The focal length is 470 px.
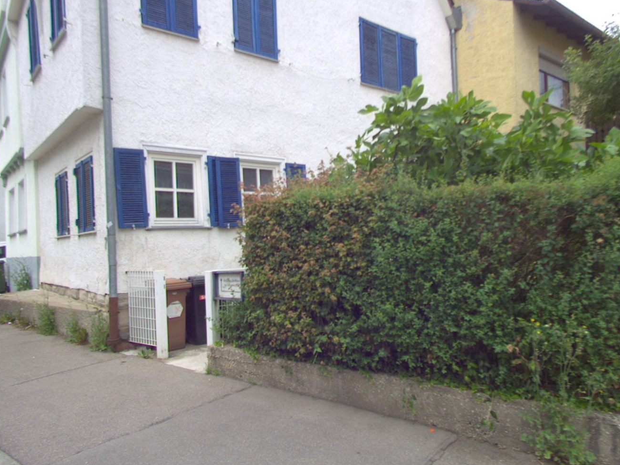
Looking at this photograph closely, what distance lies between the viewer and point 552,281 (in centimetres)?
313

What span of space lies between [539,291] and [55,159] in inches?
327

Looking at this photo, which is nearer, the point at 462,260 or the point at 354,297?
the point at 462,260

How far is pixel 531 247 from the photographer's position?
9.92ft

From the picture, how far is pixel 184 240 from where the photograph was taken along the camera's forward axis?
684 centimetres

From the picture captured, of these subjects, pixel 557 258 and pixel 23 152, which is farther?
pixel 23 152

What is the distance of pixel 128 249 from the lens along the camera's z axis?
20.8 ft

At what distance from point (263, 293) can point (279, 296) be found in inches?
11.1

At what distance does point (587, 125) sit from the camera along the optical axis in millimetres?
3824

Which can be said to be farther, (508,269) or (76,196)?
(76,196)

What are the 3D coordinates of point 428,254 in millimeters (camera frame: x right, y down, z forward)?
(822, 152, 3334)

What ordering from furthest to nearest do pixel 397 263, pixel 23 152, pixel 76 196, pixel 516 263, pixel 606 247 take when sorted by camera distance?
pixel 23 152 > pixel 76 196 > pixel 397 263 > pixel 516 263 > pixel 606 247

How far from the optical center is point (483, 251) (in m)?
3.20

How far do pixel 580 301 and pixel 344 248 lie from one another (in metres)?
1.64

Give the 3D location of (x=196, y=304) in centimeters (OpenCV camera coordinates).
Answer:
(-154, 95, 631)

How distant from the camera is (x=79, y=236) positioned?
7248 mm

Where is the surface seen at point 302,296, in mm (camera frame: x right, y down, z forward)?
(-68, 542, 4104)

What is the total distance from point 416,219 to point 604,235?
1128 mm

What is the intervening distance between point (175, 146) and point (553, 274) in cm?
533

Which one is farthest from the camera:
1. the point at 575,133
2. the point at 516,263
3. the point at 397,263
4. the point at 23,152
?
the point at 23,152

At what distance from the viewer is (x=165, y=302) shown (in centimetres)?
577

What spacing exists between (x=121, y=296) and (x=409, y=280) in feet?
14.1

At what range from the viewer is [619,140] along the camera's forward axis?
377 cm
